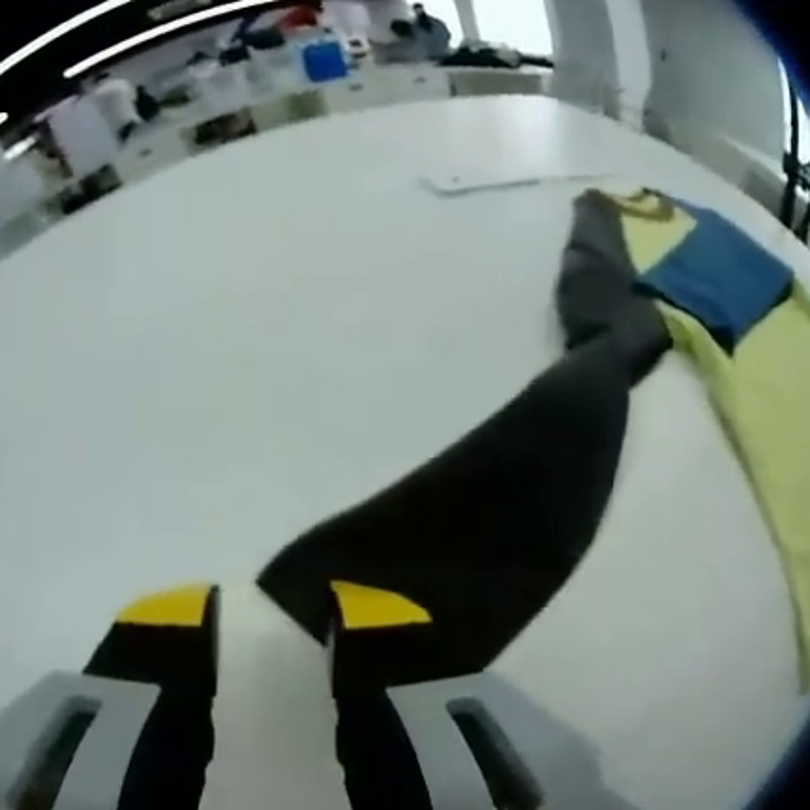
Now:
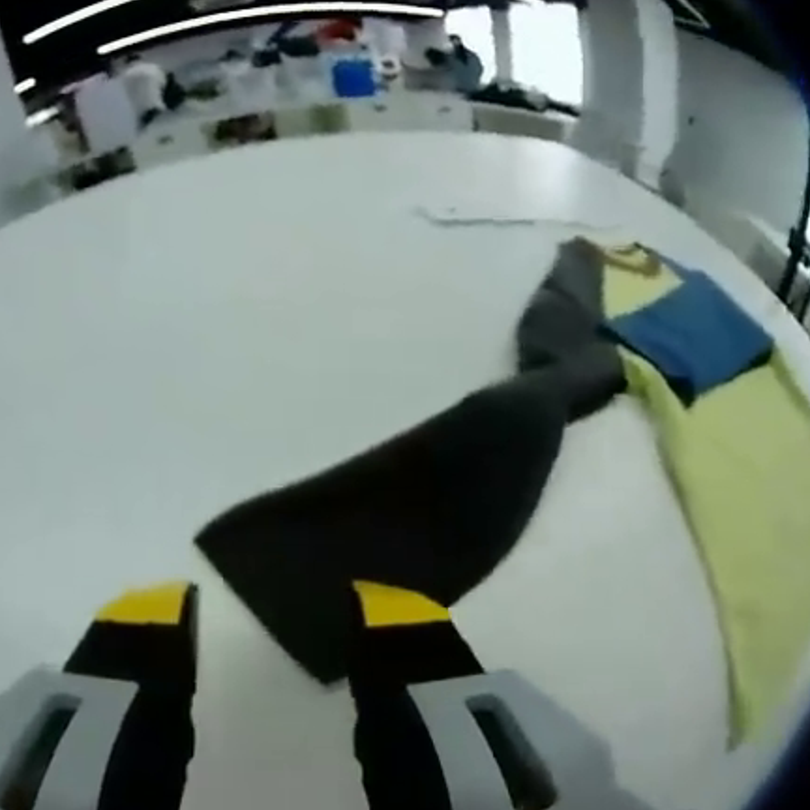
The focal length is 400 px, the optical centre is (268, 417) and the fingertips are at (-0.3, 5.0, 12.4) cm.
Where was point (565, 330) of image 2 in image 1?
[602, 292]
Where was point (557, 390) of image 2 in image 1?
[615, 359]
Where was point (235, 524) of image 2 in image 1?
[307, 549]
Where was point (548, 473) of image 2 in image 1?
[620, 446]
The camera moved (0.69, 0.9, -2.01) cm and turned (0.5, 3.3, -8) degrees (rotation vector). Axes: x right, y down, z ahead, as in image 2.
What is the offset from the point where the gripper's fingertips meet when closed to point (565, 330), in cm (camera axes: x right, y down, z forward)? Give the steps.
Match in image 1: (602, 292)
Lens distortion: too large to triangulate
Depth ≈ 19.6 cm
Right of the camera ≈ 18.7 cm
Down from the camera ≈ -5.5 cm
Offset = (right, down, depth) - fingertips = (18.7, -5.5, 19.6) - (-0.3, 5.0, 12.4) = (19.0, -10.5, 7.2) cm
Between the fingers? no
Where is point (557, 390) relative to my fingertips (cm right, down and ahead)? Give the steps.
Match in image 1: (615, 359)
Lens distortion: too large to triangulate
Depth ≈ 15.6 cm
Right of the camera ≈ 14.0 cm
Down from the camera ≈ -1.3 cm
Offset = (right, down, depth) - fingertips = (14.0, -1.3, 15.6) - (-0.3, 5.0, 12.4) = (14.3, -6.3, 3.2) cm
Between the fingers? no
